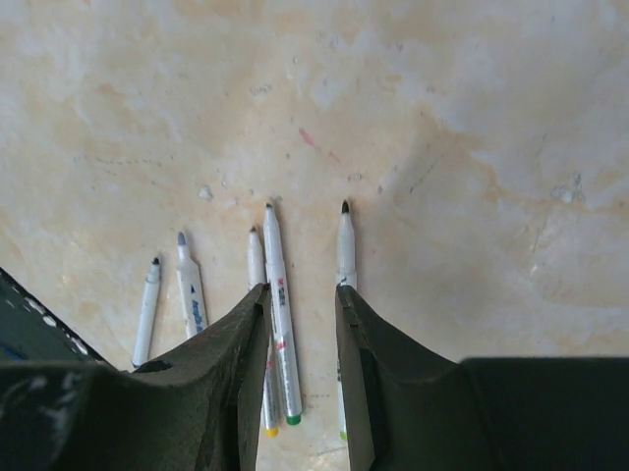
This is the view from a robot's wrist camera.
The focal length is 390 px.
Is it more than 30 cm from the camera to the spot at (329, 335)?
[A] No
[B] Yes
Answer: A
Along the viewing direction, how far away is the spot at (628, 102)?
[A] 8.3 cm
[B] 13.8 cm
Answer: B
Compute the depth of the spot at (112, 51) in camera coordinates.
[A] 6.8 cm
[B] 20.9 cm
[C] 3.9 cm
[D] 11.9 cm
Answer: B
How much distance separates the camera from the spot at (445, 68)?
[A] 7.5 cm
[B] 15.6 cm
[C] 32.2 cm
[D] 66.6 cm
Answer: B
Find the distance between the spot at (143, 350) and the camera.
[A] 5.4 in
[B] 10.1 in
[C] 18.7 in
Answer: B
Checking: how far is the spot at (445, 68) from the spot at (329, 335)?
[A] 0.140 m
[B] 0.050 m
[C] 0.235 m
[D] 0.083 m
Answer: A
